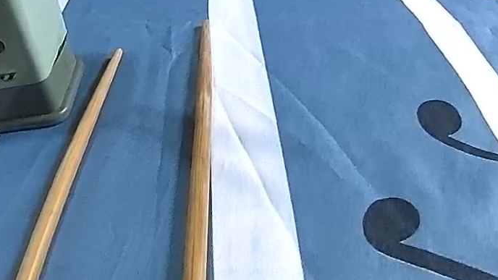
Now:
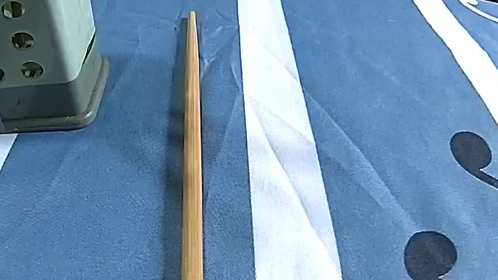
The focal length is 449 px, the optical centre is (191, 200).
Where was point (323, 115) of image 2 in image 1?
[287, 95]
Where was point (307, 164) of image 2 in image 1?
[268, 143]
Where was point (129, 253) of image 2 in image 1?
[97, 235]
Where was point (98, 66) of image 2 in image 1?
[72, 66]
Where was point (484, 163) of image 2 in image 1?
[453, 129]
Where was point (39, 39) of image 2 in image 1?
[9, 44]
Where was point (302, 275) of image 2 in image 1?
[259, 247]
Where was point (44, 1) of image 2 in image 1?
[9, 9]
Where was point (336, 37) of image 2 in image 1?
[304, 20]
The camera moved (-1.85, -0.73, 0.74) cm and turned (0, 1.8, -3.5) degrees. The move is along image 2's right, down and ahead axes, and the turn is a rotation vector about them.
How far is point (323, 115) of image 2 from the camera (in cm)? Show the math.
In image 1: (287, 95)
Lens distortion: too large to triangulate
Estimated depth ≈ 19.1 cm
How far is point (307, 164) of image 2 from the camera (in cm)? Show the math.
In image 1: (268, 143)
Lens distortion: small
Corrected for the turn = (268, 143) rotated by (0, -1.8, 3.5) degrees = (257, 148)
Disparity in x = 257 - 307 = -50 px
Pixels from centre = 257 - 191 = 66 px
Depth = (focal length × move right - pixels from centre × move ahead) / disparity = (449 × (-1.85) - 66 × 0.74) / (-50) = (-830.65 - 48.84) / (-50) = -879.49 / (-50) = 17.6 cm
